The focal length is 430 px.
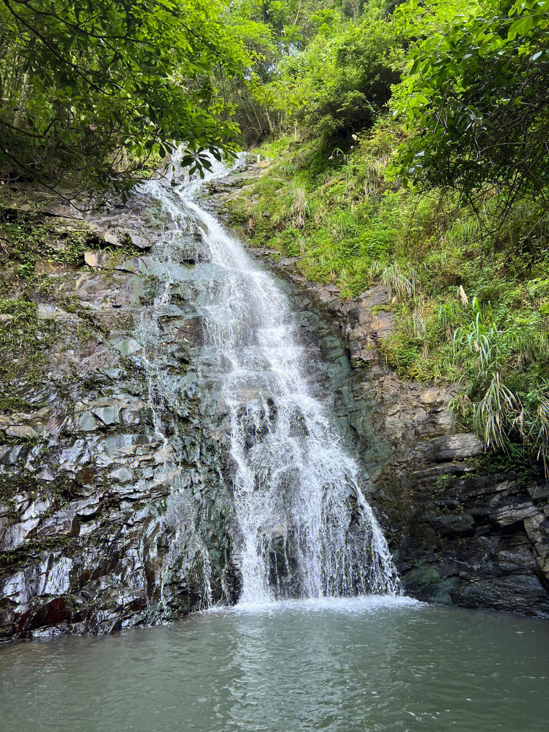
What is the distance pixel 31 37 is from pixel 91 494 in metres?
5.29

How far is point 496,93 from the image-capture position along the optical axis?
399 centimetres

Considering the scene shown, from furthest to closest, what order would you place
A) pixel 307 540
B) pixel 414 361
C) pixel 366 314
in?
pixel 366 314, pixel 414 361, pixel 307 540

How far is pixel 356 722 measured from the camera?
10.0ft

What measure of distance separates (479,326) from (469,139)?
134 inches

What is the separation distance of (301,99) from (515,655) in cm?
674

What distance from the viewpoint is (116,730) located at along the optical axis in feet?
10.0

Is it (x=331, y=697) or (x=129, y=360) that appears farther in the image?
(x=129, y=360)

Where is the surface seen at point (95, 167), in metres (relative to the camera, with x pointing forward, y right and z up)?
(3.70, -1.53, 1.69)

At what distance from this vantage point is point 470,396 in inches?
276

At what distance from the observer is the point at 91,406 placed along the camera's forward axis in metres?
7.25

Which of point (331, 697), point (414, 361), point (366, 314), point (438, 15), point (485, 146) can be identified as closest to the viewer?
point (331, 697)

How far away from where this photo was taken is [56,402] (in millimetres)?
7145

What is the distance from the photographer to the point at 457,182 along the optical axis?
4859 mm

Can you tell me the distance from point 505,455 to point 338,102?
1305 centimetres

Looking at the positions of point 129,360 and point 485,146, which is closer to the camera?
point 485,146

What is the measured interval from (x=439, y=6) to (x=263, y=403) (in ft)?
21.7

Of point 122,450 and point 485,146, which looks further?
point 122,450

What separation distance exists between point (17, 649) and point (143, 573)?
1529 millimetres

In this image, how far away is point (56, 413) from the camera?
6.98 metres

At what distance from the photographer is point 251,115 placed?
80.4ft

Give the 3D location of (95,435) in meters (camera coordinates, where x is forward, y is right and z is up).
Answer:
(6.86, -2.84, -1.10)

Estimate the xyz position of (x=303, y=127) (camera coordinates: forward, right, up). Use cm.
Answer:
(1745, 116, 959)
